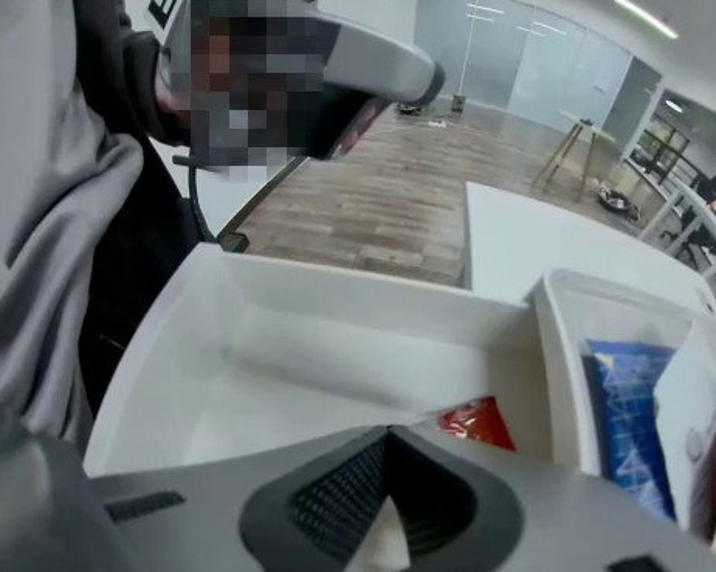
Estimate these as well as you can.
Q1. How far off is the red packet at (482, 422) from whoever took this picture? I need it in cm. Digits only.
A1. 11.6

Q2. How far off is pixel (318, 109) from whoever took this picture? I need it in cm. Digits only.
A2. 14.0

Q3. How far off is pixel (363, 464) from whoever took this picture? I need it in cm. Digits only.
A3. 7.7

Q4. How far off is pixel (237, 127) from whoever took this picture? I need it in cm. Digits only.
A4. 13.5

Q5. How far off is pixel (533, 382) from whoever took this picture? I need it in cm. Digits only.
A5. 12.1

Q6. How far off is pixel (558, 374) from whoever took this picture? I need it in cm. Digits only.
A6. 6.1

